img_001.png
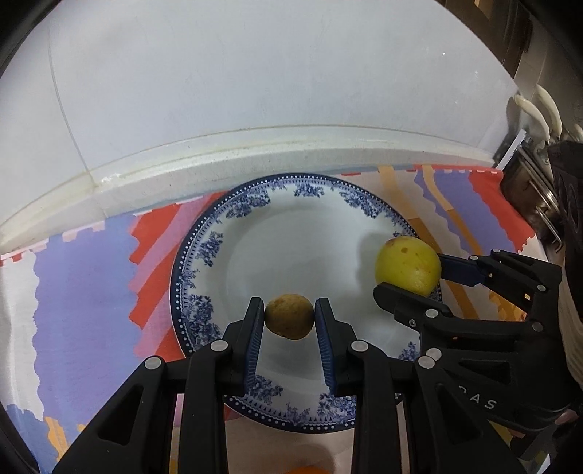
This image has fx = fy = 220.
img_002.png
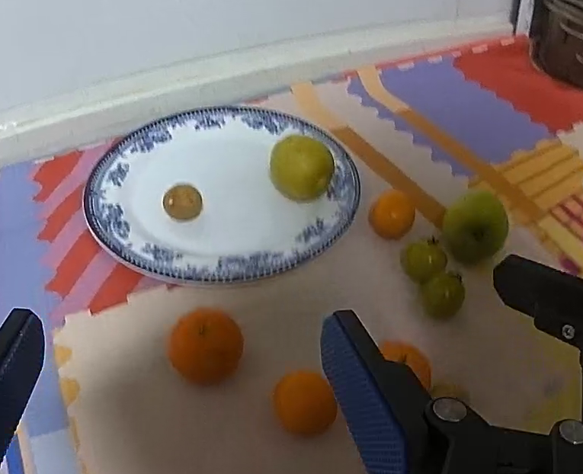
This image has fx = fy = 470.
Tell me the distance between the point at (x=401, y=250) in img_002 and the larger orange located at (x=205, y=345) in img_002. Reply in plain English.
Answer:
The estimated distance from the larger orange located at (x=205, y=345) in img_002 to the point at (x=401, y=250) in img_002 is 163 millimeters.
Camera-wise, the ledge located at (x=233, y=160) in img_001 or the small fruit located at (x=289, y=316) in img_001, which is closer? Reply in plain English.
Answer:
Of the ledge located at (x=233, y=160) in img_001 and the small fruit located at (x=289, y=316) in img_001, the shallower in depth is the small fruit.
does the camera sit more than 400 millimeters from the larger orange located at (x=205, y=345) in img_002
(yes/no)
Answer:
No.
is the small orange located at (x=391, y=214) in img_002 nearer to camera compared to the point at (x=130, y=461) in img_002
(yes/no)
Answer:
No.
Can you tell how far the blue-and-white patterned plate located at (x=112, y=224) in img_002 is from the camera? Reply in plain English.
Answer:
The blue-and-white patterned plate located at (x=112, y=224) in img_002 is at a depth of 327 millimeters.
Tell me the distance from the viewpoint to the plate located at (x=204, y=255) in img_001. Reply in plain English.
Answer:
The image puts the plate located at (x=204, y=255) in img_001 at a depth of 162 millimeters.
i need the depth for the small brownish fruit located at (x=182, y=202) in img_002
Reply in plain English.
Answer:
The range from the camera to the small brownish fruit located at (x=182, y=202) in img_002 is 333 millimeters.
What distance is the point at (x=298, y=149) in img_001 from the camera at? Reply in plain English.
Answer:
The range from the camera to the point at (x=298, y=149) in img_001 is 199 millimeters.
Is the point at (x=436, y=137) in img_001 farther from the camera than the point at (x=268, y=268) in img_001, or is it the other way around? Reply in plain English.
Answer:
As for the point at (x=436, y=137) in img_001 and the point at (x=268, y=268) in img_001, the farther away is the point at (x=436, y=137) in img_001.
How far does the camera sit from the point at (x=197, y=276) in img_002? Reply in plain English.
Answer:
The image puts the point at (x=197, y=276) in img_002 at a depth of 296 millimeters.
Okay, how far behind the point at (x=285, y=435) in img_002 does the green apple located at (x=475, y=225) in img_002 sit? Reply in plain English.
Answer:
The green apple located at (x=475, y=225) in img_002 sits deeper in the scene than the point at (x=285, y=435) in img_002, by 71 millimeters.
